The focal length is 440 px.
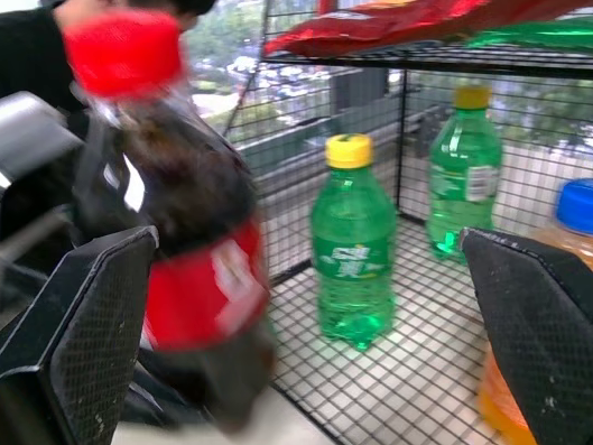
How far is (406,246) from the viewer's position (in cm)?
45.3

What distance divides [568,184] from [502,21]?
78 mm

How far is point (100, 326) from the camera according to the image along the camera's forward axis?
6.9cm

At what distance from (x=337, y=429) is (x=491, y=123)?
0.884 ft

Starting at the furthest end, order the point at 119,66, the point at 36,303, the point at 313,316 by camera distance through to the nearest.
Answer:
1. the point at 313,316
2. the point at 119,66
3. the point at 36,303

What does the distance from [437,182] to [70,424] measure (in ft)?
1.23

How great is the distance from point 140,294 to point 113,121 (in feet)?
0.18

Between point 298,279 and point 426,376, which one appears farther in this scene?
point 298,279

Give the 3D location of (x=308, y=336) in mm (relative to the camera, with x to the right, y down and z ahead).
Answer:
(10, 92, 358)

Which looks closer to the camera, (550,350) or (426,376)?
(550,350)

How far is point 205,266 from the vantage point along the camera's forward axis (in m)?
0.14

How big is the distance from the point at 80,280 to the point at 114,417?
2.4cm

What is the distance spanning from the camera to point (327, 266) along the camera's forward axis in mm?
310

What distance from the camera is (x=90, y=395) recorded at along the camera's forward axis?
0.213ft

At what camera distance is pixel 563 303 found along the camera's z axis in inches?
2.74

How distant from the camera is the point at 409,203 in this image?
1.665 feet

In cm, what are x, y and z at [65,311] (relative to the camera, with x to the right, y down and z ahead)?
(-3.3, 1.3, 6.2)

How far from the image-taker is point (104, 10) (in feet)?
2.42

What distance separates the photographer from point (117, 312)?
0.250 ft

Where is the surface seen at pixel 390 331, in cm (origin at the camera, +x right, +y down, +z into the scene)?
(7.3, 8.5, 35.2)

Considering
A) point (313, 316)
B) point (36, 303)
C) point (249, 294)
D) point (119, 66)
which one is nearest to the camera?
point (36, 303)

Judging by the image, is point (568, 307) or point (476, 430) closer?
point (568, 307)

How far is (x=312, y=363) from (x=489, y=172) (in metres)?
0.22
